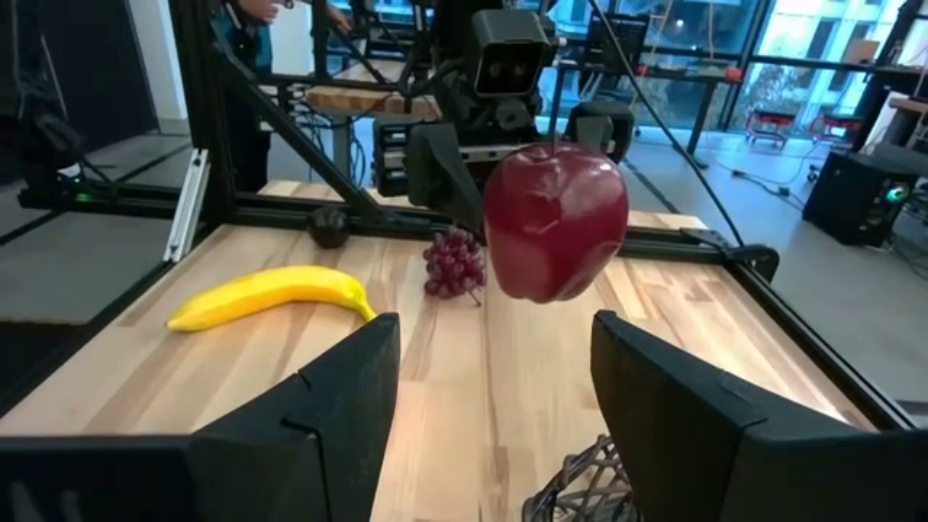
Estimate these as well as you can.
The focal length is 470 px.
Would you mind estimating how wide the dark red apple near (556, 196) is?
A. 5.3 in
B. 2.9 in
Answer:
B. 2.9 in
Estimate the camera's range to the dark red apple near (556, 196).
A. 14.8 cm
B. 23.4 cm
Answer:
B. 23.4 cm
